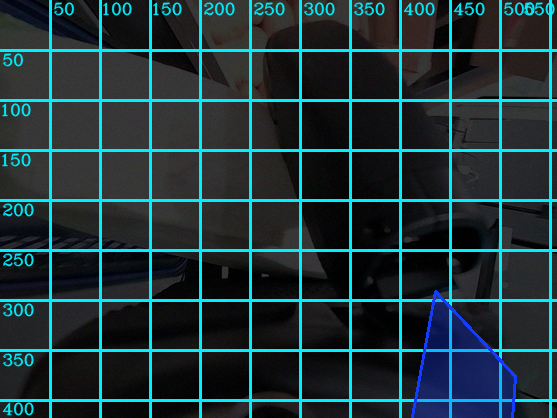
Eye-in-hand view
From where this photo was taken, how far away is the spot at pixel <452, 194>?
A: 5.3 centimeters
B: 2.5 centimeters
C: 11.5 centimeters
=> A
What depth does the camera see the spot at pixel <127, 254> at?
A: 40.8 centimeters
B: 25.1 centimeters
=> A
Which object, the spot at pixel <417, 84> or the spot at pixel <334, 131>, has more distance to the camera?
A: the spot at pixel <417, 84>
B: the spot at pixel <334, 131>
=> A
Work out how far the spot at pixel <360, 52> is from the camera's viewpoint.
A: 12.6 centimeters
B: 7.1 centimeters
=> B
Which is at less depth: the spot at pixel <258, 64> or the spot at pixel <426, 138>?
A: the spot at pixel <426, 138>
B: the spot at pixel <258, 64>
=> A
